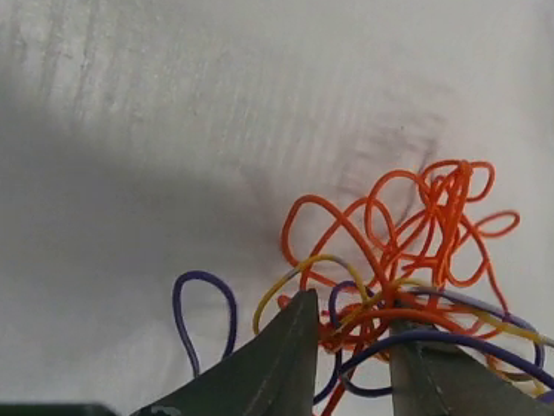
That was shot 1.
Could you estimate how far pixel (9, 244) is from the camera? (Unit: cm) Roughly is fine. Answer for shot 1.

about 12 cm

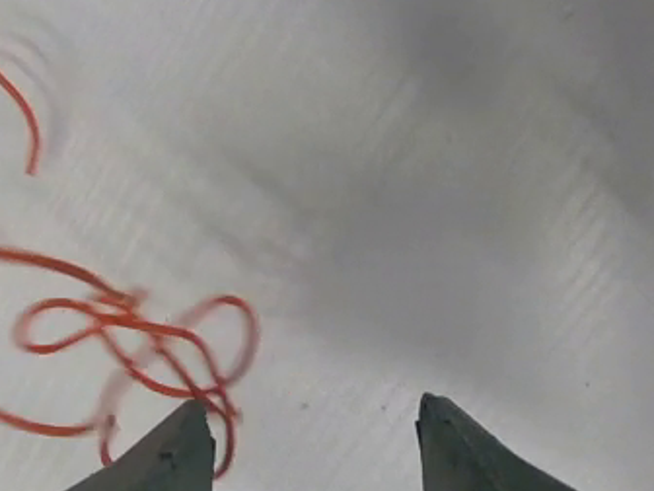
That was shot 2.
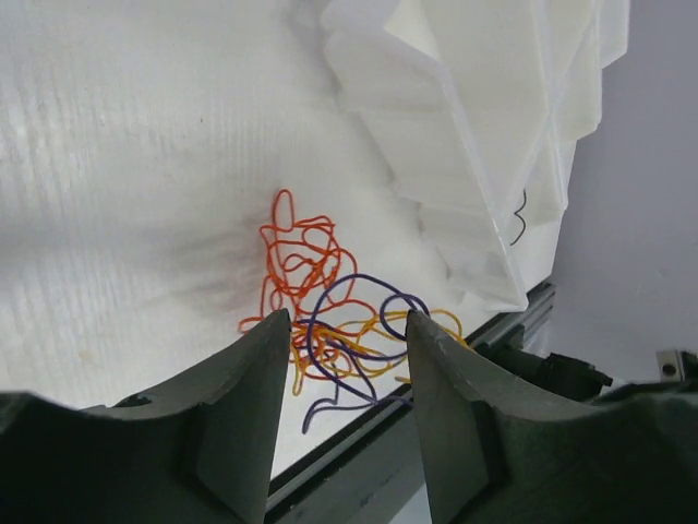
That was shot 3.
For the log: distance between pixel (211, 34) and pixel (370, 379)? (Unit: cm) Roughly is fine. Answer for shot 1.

about 13 cm

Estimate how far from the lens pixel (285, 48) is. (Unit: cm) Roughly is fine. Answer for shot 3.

about 22 cm

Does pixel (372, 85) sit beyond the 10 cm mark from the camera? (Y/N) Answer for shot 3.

Y

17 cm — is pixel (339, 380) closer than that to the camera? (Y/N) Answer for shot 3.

N

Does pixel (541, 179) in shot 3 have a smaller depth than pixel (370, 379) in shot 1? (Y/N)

N

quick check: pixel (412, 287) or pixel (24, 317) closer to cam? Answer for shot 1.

pixel (24, 317)

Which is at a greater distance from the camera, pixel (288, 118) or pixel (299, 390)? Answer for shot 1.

pixel (288, 118)

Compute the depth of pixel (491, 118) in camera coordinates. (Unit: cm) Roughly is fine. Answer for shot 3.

about 35 cm

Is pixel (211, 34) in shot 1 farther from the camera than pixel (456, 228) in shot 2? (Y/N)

N

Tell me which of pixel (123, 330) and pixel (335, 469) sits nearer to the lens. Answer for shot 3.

pixel (123, 330)

